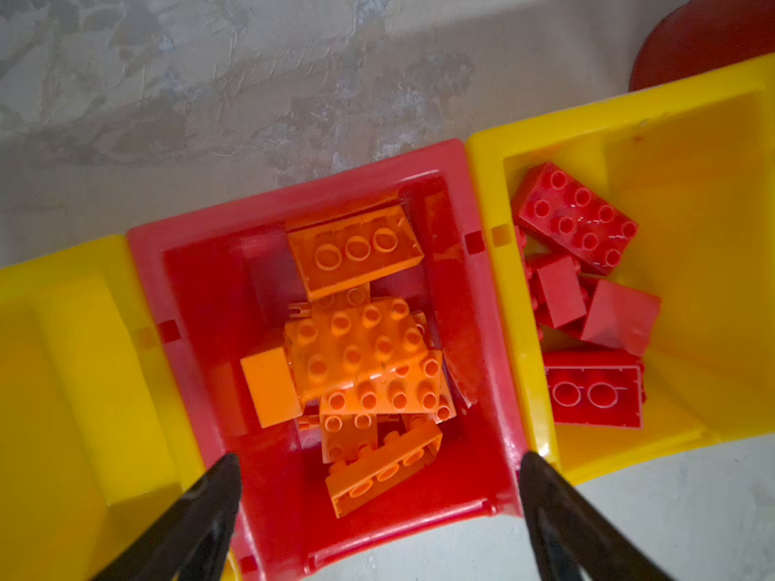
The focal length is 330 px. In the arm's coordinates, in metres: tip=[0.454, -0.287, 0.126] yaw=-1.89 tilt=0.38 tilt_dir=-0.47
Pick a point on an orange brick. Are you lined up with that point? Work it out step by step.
Orange brick: at (353, 344)
Where the gripper would land: (368, 381)
Offset right in the image ≈ -0.007 m
Offset up in the image ≈ 0.018 m
Image right, in the arm's axes = (cos(yaw), sin(yaw)) = (cos(-1.89), sin(-1.89)) = (-0.314, -0.949)
Image up, in the arm's axes = (-sin(yaw), cos(yaw)) = (0.949, -0.314)
Move = offset right × image right + offset up × image up = -0.007 × (-0.314, -0.949) + 0.018 × (0.949, -0.314) = (0.019, 0.001) m
New position = tip + move = (0.454, -0.287) + (0.019, 0.001) = (0.473, -0.286) m
Distance to move = √(0.019² + 0.001²) = 0.019 m
Lined up (within 0.02 m)? 0.019 < 0.02, so yes
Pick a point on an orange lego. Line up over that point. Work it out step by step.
Orange lego: at (349, 251)
Where the gripper would land: (368, 381)
Offset right in the image ≈ -0.009 m
Offset up in the image ≈ 0.058 m
Image right, in the arm's axes = (cos(yaw), sin(yaw)) = (cos(-1.89), sin(-1.89)) = (-0.314, -0.949)
Image up, in the arm's axes = (-sin(yaw), cos(yaw)) = (0.949, -0.314)
Move = offset right × image right + offset up × image up = -0.009 × (-0.314, -0.949) + 0.058 × (0.949, -0.314) = (0.058, -0.010) m
New position = tip + move = (0.454, -0.287) + (0.058, -0.010) = (0.512, -0.297) m
Distance to move = √(0.058² + (-0.010)²) = 0.059 m
Already lined up (within 0.02 m)? 0.059 ≥ 0.02, so no
